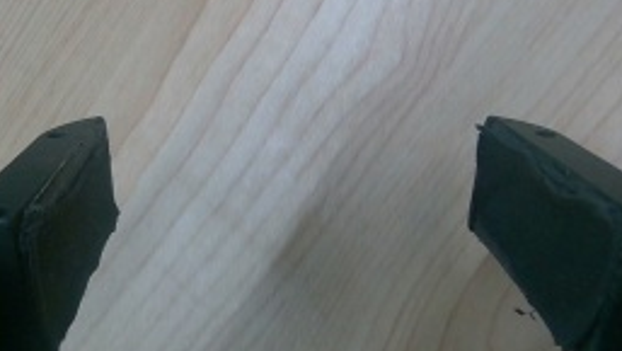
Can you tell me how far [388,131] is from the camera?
133 mm

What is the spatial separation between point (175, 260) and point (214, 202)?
0.77 inches

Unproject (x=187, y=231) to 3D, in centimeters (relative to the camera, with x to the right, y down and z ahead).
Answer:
(-3.5, 1.5, 14.5)

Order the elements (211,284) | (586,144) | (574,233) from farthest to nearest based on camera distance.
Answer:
(211,284) → (586,144) → (574,233)

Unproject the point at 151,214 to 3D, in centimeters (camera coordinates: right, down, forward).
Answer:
(-4.6, 1.1, 14.9)

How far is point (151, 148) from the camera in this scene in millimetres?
152

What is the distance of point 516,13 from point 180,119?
0.092 m

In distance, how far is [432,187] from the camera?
0.128 m

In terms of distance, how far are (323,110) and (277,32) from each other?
0.089ft

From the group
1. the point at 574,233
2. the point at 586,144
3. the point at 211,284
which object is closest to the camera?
the point at 574,233

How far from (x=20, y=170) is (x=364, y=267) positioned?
81mm

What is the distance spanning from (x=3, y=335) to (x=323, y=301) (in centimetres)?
7.8

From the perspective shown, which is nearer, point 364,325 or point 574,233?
point 574,233

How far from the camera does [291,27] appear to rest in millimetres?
145

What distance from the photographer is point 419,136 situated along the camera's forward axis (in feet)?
0.428

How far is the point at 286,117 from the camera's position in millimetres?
141

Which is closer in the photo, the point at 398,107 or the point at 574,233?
the point at 574,233

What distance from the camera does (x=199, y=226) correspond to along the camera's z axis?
14.4 cm

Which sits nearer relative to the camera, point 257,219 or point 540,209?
point 540,209

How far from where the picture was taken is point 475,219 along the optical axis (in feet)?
0.338

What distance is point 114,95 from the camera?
159 millimetres

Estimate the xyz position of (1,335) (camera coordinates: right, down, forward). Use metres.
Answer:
(-0.042, 0.022, 0.067)

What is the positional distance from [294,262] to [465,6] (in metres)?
0.076
